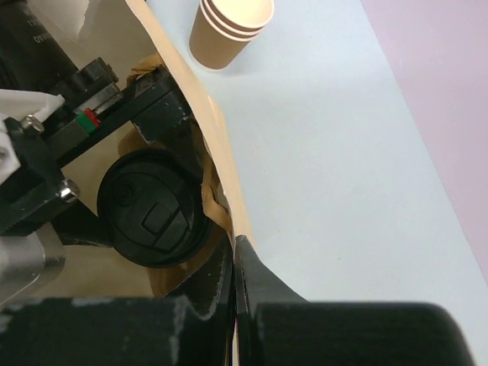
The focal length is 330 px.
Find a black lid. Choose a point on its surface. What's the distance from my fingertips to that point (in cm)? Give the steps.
Where the fingertips would meet: at (230, 237), depth ≈ 14.9 cm
Black lid: at (149, 206), depth ≈ 23.6 cm
Forward = object depth - fingertip depth = 23.6 - 14.9 = 8.7 cm
Right of the fingertips ≈ -5.9 cm
Down from the fingertips ≈ -1.2 cm
Straight-line distance = sqrt(forward^2 + right^2 + down^2) = sqrt(8.7^2 + (-5.9)^2 + (-1.2)^2) = 10.6 cm
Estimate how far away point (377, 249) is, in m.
0.535
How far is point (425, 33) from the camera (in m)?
0.610
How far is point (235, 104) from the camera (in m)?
0.487
